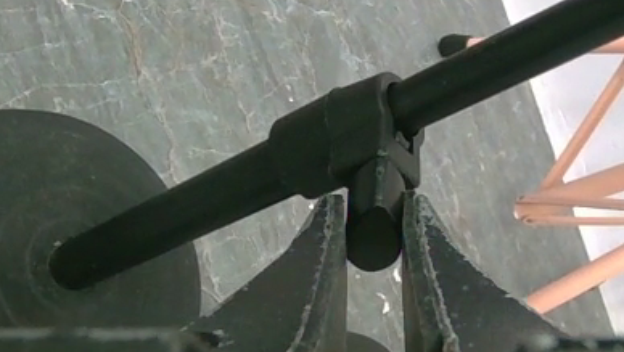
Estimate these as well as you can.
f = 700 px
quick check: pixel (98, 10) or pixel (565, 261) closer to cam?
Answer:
pixel (98, 10)
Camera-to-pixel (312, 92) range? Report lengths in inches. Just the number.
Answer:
15.6
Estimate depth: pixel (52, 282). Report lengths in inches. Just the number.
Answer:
8.8
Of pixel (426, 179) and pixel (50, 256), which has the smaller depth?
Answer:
pixel (50, 256)
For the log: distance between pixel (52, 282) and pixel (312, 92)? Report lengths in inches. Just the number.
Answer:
8.2
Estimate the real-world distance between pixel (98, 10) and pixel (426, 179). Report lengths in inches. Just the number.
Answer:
9.7
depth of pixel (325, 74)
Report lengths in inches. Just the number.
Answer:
16.3
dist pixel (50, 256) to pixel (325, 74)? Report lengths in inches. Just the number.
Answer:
8.9
